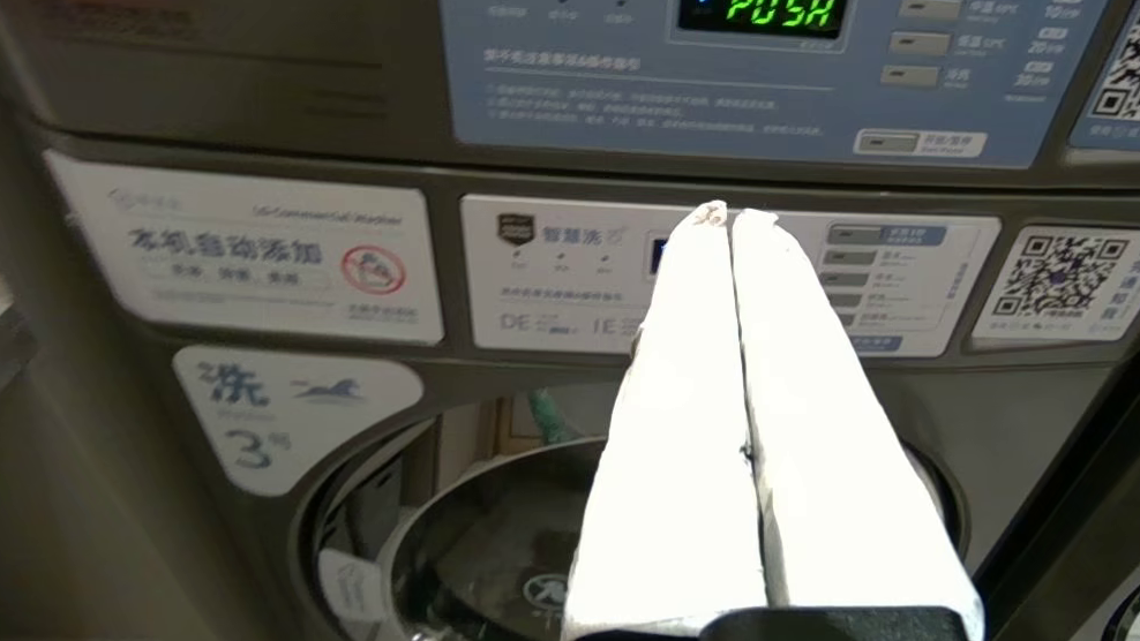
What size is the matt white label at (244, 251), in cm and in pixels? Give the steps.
Real size ~ 18.9 cm
Opposite edges: (84, 234), (433, 272)
Size in pixels = sqrt((433 - 84)**2 + (272 - 234)**2) = 351 px
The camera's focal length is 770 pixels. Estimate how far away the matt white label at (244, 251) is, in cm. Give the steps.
Distance = focal length * real size / size in pixels = 770 * 18.9 / 351 = 41.5 cm
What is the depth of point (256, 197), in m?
0.38
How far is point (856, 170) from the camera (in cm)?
37.0
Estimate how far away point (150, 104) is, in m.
0.35
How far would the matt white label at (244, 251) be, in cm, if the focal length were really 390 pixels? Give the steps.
Distance = focal length * real size / size in pixels = 390 * 18.9 / 351 = 21.0 cm
